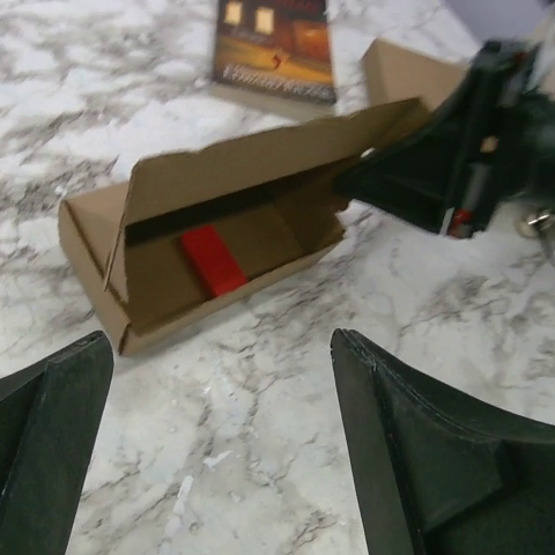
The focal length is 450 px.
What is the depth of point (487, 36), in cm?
67.4
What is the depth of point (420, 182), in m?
0.277
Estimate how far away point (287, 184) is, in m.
0.364
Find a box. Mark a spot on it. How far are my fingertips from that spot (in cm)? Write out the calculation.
Where the fingertips would meet: pixel (221, 340), depth: about 14.9 cm
Box: pixel (279, 234), depth: about 38.1 cm
Ahead = object depth - fingertip depth = 38.1 - 14.9 = 23.2 cm
Right of the fingertips: about 3.7 cm
Down from the fingertips: about -6.0 cm
Total distance = sqrt(ahead^2 + right^2 + down^2) = sqrt(23.2^2 + 3.7^2 + (-6.0)^2) = 24.2 cm
